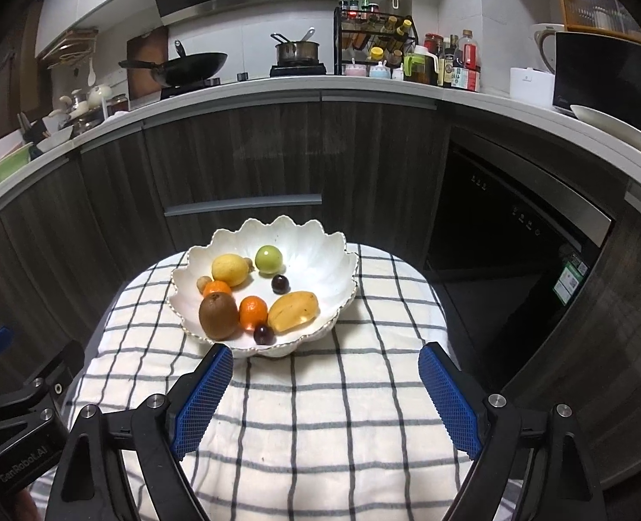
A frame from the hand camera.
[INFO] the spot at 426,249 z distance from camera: 39.2 in
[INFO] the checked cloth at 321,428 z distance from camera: 10.0 in
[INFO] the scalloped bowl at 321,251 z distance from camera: 17.9 in
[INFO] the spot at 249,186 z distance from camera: 32.8 in
